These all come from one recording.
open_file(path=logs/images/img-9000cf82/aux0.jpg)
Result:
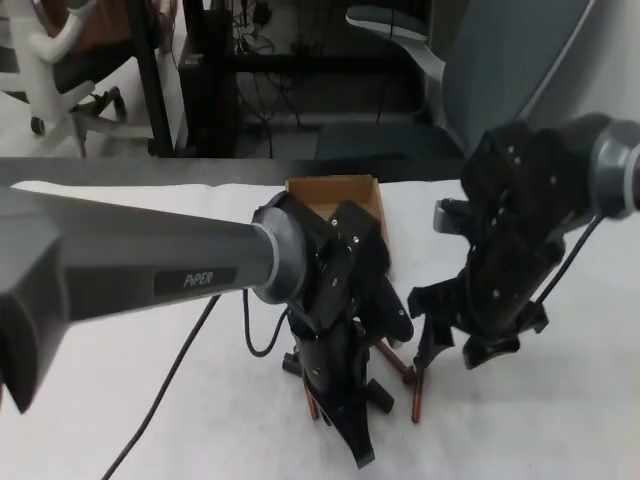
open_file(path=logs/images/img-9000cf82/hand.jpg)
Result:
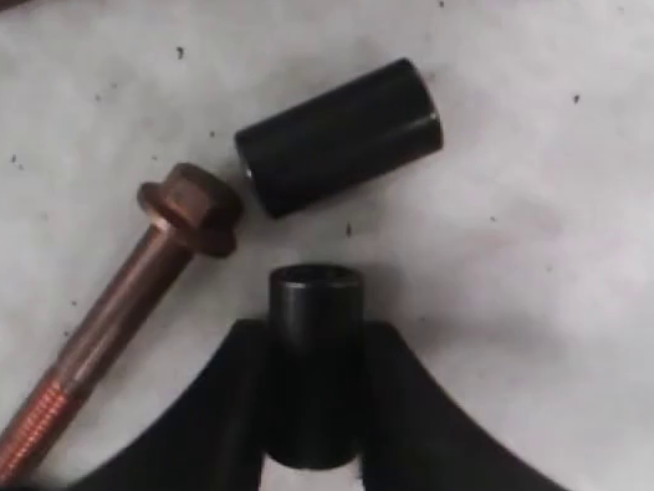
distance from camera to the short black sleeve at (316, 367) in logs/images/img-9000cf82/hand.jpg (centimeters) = 10.2
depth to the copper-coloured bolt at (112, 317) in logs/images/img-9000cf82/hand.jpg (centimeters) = 11.4
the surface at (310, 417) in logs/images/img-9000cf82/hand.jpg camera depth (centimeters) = 10.3
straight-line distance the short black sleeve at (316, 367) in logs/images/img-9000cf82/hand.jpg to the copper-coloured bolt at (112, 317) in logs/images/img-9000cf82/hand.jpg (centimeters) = 4.0
